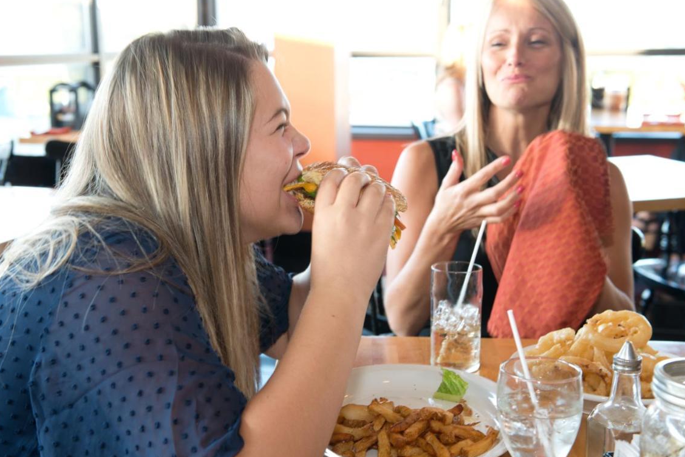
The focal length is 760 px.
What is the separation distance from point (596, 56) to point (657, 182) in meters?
3.25

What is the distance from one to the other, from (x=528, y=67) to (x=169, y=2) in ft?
17.8

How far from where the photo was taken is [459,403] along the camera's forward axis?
4.09 ft

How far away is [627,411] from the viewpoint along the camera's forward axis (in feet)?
3.23

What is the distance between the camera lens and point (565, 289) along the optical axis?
166cm

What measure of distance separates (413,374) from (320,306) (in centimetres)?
39

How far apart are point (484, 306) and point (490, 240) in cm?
23

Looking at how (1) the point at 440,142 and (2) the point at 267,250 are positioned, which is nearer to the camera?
(1) the point at 440,142

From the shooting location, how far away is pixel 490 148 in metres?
2.25

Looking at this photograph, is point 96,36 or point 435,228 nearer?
point 435,228

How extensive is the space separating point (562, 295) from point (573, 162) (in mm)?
330

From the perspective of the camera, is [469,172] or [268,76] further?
[469,172]

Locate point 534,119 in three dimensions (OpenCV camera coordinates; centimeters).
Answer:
(57, -33, 227)

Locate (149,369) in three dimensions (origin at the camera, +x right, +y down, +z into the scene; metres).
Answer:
(-0.23, 0.17, 0.90)

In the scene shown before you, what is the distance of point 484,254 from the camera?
7.07 ft

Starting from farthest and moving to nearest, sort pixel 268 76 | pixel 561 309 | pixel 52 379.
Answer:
pixel 561 309
pixel 268 76
pixel 52 379

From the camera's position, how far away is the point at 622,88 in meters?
6.07

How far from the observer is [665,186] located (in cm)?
342

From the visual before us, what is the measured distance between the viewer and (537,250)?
5.70 ft

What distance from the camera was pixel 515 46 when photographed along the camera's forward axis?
2.12 meters

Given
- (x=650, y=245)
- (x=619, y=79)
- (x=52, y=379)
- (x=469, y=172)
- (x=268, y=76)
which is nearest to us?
(x=52, y=379)

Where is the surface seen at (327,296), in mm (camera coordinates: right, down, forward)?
(-21, 95, 1051)

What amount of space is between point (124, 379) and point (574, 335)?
80 centimetres
